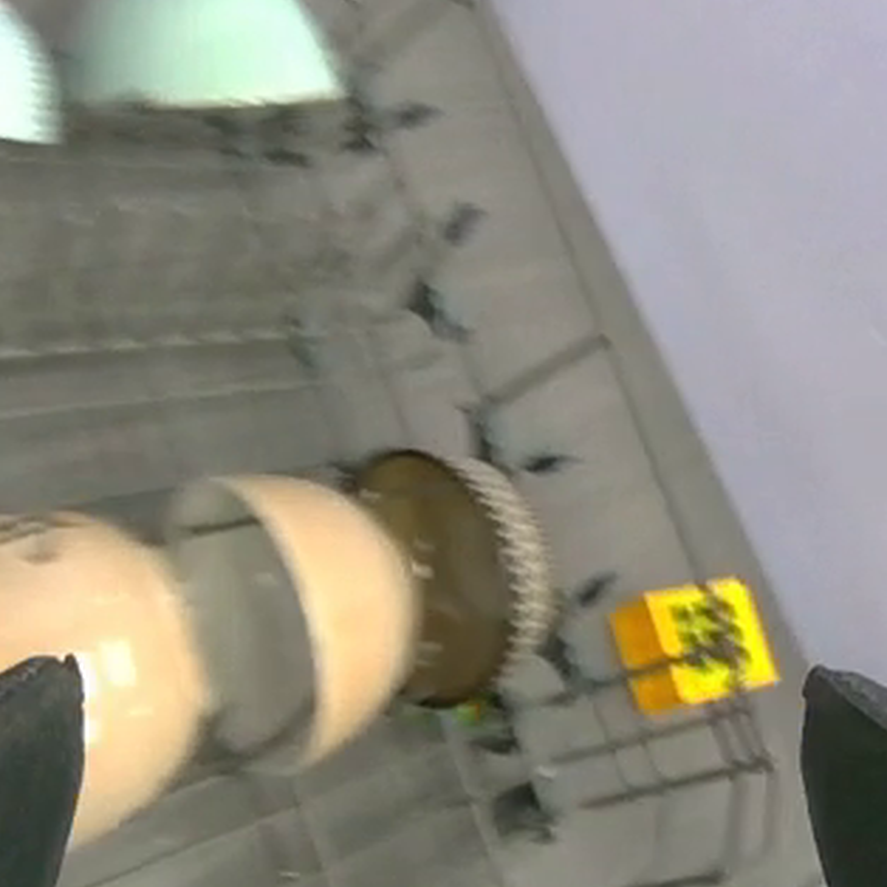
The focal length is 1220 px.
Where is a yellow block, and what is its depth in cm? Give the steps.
Location: (685, 622)
Edge pixels: (676, 587), (709, 701)
Size in the image = √((709 - 676)² + (701 - 587)²) = 119 px
Physical size ≈ 6.9 cm
Depth = focal length × physical size / size in the image = 1220 × 6.9 / 119 = 70.7 cm
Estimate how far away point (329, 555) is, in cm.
43.9
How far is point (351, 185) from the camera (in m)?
0.70
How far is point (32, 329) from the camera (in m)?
0.54
